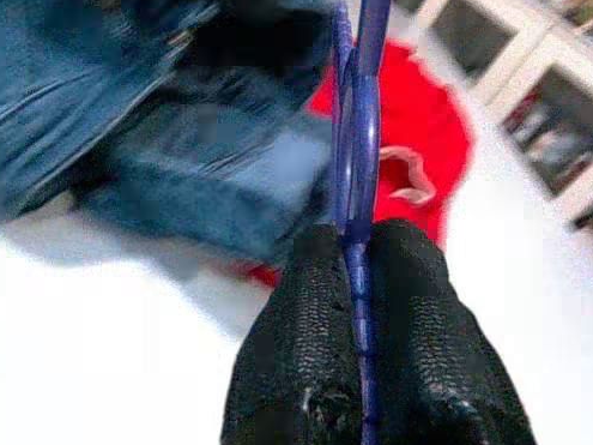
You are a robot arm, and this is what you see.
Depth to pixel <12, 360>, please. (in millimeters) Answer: It's 191 millimeters away.
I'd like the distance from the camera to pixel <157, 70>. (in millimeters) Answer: It's roughly 210 millimeters from the lens.
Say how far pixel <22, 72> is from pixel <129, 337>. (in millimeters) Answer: 127 millimeters or so.
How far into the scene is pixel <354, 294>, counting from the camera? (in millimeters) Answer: That's 85 millimeters.
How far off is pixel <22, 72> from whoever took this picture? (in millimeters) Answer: Approximately 212 millimeters.
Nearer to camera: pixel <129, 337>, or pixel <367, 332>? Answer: Pixel <367, 332>.
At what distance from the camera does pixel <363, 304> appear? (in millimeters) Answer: Approximately 83 millimeters.
